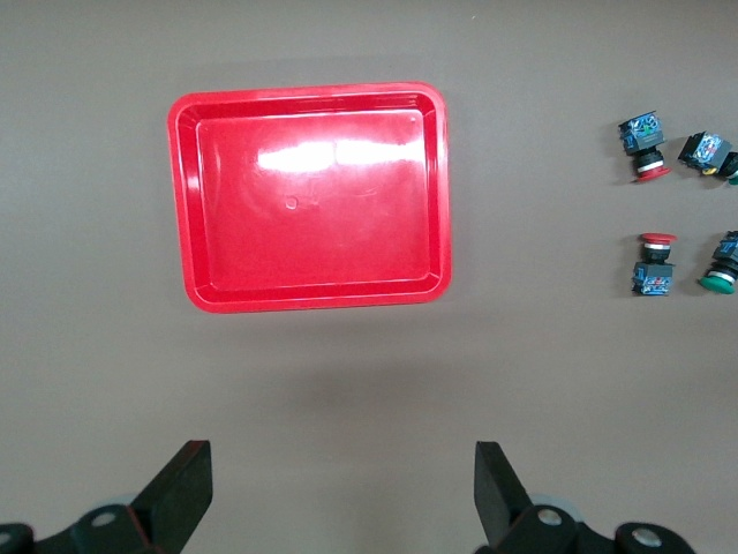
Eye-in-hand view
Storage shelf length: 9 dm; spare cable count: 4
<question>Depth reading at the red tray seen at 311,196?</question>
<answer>22.2 in</answer>
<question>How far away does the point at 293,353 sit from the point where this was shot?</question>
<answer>23.4 in</answer>
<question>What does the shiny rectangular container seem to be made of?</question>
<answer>Plastic</answer>
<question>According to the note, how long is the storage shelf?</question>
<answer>The storage shelf is 9 dm long.</answer>
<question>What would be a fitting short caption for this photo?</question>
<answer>Red tray and small push-button parts</answer>
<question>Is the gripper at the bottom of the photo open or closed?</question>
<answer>Open</answer>
